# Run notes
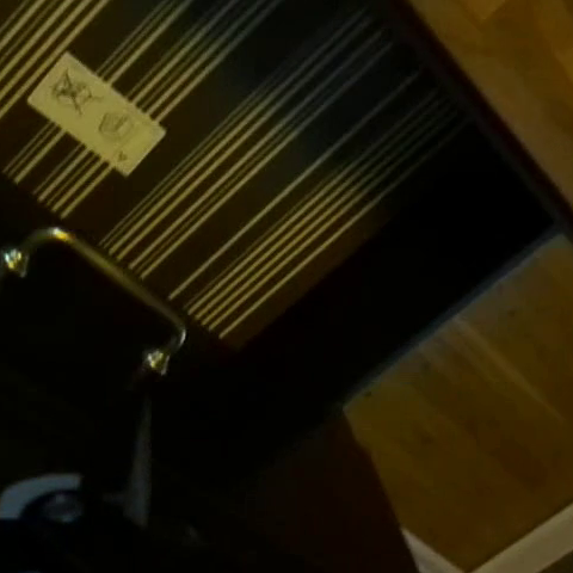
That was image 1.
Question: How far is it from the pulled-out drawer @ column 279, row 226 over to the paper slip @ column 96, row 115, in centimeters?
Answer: 18.6cm.

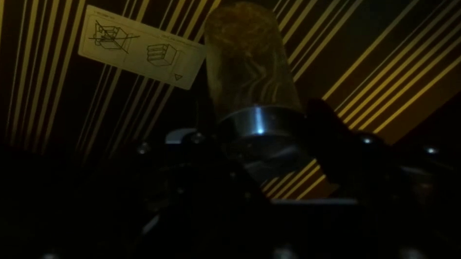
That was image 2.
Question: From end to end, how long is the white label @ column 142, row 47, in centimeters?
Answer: 10.0cm.

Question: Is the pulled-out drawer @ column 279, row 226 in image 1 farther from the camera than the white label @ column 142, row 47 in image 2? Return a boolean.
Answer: True

